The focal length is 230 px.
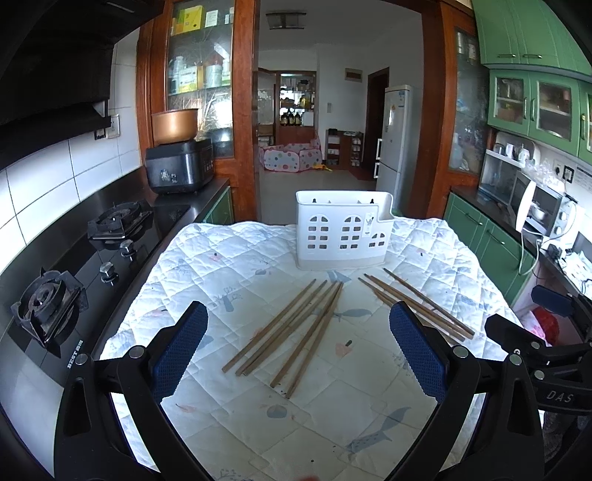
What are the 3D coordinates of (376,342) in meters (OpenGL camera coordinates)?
(0.117, -0.155, -0.305)

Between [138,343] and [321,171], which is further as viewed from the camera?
[321,171]

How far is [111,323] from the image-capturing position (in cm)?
30.9

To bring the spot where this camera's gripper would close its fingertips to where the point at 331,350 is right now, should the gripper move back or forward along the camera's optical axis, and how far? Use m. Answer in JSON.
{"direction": "forward", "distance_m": 0.166}

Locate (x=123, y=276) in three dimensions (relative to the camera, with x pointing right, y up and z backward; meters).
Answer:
(-0.434, -0.092, -0.436)

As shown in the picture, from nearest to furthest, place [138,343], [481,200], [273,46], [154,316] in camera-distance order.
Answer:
[138,343] < [154,316] < [481,200] < [273,46]

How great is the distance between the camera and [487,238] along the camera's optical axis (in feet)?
2.97

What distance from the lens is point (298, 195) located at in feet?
1.41

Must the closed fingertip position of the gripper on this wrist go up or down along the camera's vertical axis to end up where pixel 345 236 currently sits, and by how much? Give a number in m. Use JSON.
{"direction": "up", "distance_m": 0.040}

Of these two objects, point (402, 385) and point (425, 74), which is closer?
point (402, 385)

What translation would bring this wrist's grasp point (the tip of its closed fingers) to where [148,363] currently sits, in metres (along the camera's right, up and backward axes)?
(-0.055, -0.011, 0.069)

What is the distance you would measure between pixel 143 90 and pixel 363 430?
1.50 metres

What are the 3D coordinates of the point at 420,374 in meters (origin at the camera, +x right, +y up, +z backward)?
(0.052, -0.057, -0.074)

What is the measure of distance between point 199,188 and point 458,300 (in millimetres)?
1008

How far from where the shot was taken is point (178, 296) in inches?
14.69

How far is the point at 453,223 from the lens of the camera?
1212 millimetres

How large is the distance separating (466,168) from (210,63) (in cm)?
173.7

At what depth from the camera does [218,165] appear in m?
1.11

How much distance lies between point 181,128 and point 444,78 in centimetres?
143.3

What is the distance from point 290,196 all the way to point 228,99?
2.07 m

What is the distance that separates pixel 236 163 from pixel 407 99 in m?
1.59

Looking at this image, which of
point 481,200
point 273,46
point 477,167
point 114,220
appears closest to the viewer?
point 114,220

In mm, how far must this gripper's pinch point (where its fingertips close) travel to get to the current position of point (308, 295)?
272

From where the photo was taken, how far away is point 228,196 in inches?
43.81

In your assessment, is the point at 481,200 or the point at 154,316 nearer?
the point at 154,316

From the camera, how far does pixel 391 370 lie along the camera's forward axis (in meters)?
0.26

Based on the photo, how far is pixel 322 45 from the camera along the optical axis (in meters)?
3.30
